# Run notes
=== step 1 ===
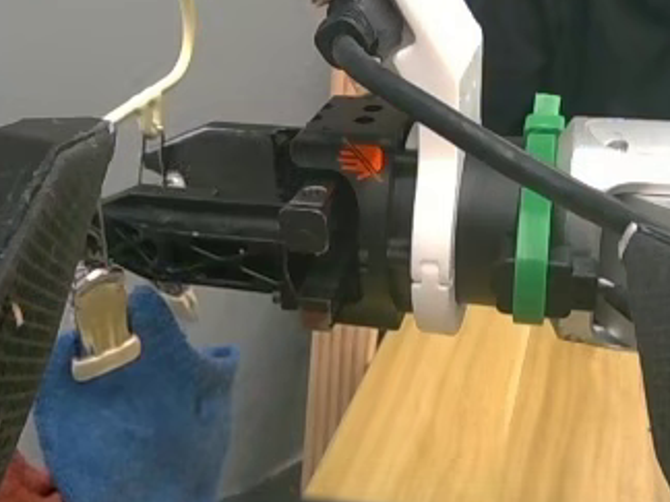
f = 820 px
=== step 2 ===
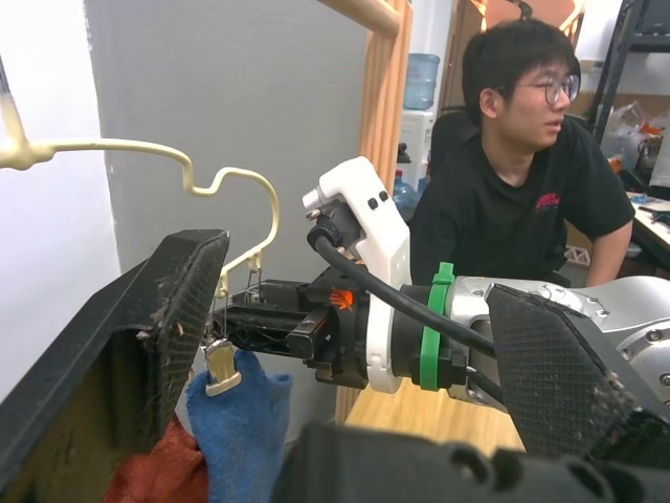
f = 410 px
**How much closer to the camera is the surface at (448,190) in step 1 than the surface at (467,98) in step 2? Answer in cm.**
68.5

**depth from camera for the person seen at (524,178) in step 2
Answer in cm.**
91.8

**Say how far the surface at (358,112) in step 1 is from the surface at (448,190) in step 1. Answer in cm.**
3.4

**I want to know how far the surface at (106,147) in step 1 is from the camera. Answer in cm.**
9.6

